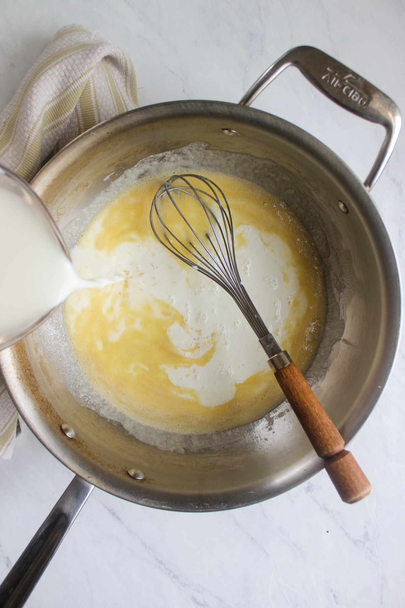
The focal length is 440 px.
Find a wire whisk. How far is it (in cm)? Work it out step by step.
Location: (215, 259)
Edges: (169, 179), (361, 497)
Apparent size = sqrt((361 - 169)**2 + (497 - 179)**2) = 371 px
True size ~ 30.8 cm
Distance from the camera = focal length * true size / apparent size = 440 * 30.8 / 371 = 36.5 cm
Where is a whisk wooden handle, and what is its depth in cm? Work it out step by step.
Location: (323, 436)
Edges: (283, 368), (360, 499)
Apparent size = sqrt((360 - 283)**2 + (499 - 368)**2) = 152 px
True size ~ 9.4 cm
Distance from the camera = focal length * true size / apparent size = 440 * 9.4 / 152 = 27.2 cm
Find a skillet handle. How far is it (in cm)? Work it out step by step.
Location: (339, 94)
Edges: (280, 57), (398, 133)
Apparent size = sqrt((398 - 280)**2 + (133 - 57)**2) = 140 px
True size ~ 8.8 cm
Distance from the camera = focal length * true size / apparent size = 440 * 8.8 / 140 = 27.7 cm
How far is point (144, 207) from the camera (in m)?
0.373
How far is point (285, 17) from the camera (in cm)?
36.4
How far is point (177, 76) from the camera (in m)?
0.357
